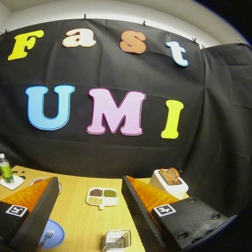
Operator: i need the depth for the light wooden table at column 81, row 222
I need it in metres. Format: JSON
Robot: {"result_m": 0.346}
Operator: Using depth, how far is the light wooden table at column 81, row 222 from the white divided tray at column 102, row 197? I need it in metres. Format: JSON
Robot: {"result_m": 0.193}
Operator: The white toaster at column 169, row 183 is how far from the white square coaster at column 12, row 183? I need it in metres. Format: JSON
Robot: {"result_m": 0.808}
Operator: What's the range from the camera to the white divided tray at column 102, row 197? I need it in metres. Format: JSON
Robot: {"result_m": 0.531}
